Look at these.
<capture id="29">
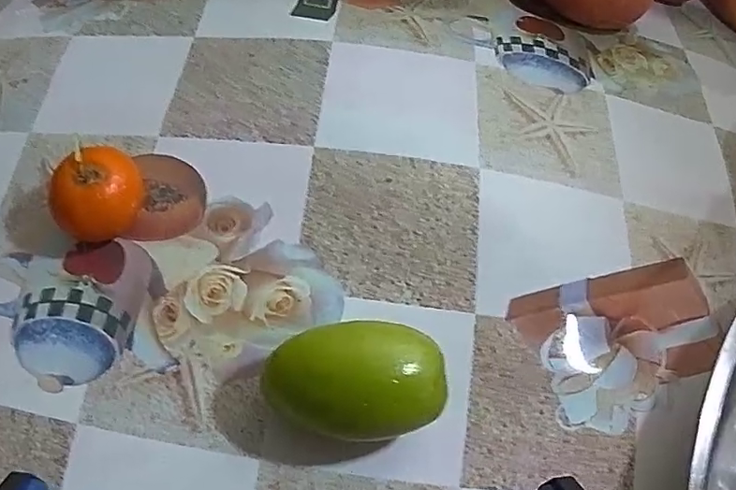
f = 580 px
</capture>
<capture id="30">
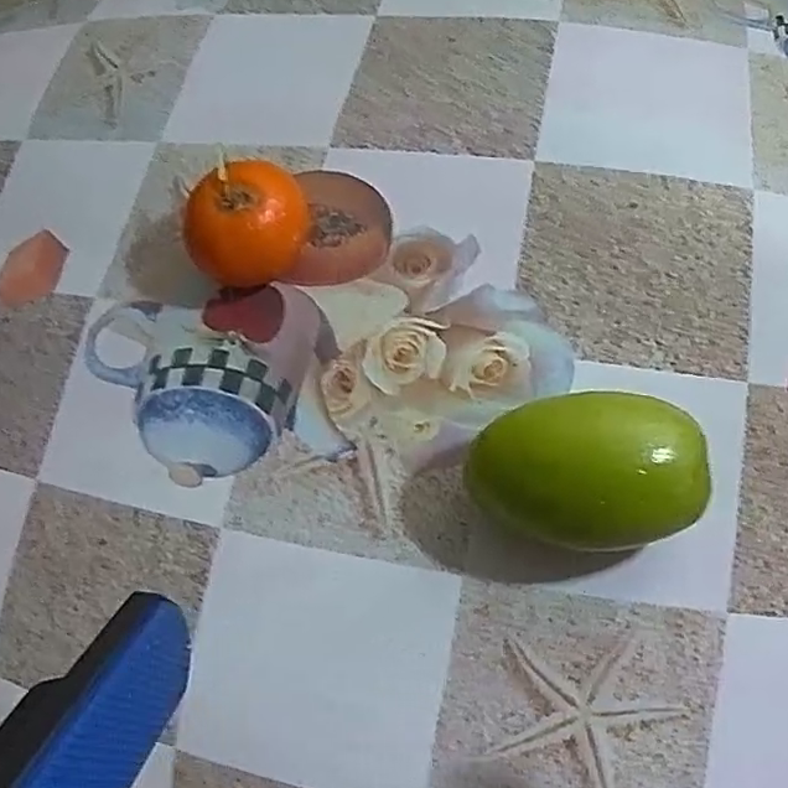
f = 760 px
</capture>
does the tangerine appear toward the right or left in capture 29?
left
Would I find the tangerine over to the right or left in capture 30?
left
